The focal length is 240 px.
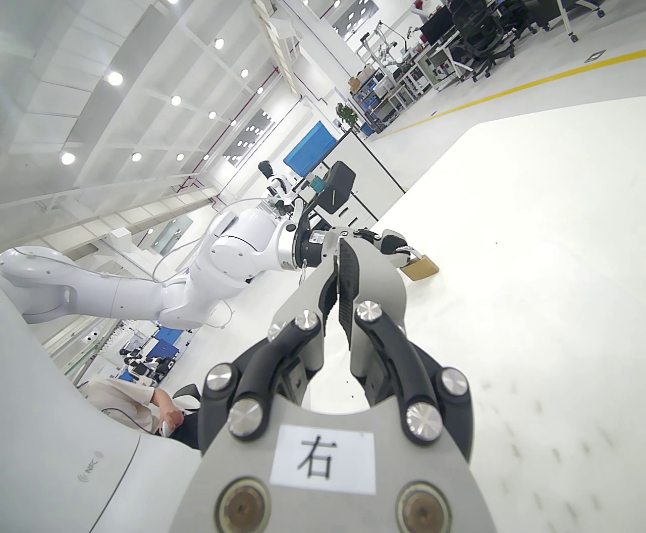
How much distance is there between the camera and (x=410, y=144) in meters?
3.830

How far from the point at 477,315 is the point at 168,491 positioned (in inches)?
18.56

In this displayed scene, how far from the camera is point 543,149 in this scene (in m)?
0.322

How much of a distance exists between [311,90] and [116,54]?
13.947ft

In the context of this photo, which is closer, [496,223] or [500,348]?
[500,348]

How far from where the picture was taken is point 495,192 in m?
0.348

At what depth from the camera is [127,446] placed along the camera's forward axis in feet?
1.044

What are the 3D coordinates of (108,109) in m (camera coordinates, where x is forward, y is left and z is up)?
(3.072, 3.096, 2.057)

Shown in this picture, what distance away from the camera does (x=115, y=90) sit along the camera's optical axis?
2.967 meters

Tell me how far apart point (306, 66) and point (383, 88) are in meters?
2.011

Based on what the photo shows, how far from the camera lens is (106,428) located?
0.321 meters

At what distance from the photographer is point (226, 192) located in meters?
5.961

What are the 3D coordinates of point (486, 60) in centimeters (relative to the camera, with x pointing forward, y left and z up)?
(317.7, -226.3, 274.9)

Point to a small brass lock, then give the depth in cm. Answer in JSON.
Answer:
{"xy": [421, 267], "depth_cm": 33.8}

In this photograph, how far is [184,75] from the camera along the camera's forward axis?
392.0cm

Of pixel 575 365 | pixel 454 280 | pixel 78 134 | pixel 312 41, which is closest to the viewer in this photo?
pixel 575 365

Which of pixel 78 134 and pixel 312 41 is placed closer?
pixel 78 134

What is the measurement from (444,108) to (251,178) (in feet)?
14.473
